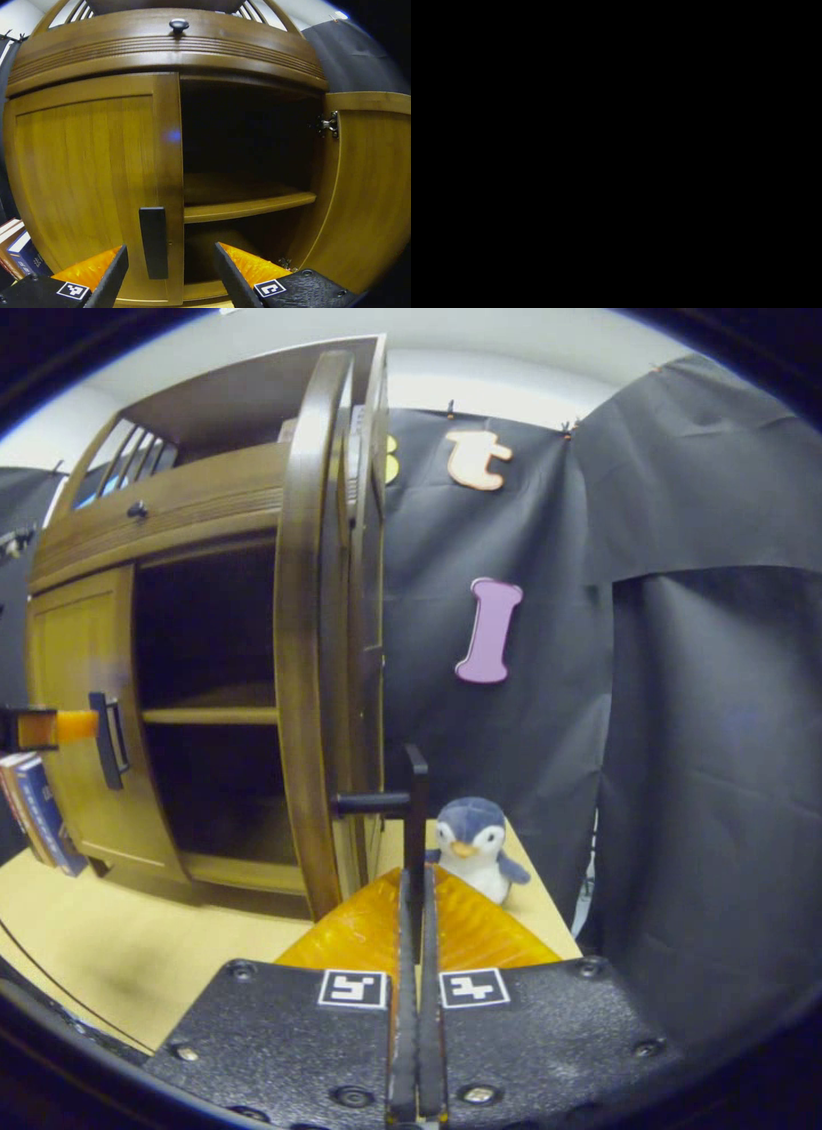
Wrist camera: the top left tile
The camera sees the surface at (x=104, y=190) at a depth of 7.5 inches.
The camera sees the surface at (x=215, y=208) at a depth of 9.8 inches.
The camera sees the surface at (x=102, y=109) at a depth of 6.9 inches.
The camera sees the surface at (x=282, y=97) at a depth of 11.7 inches.
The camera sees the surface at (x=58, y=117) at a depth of 6.2 inches.
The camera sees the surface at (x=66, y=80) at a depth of 5.9 inches.
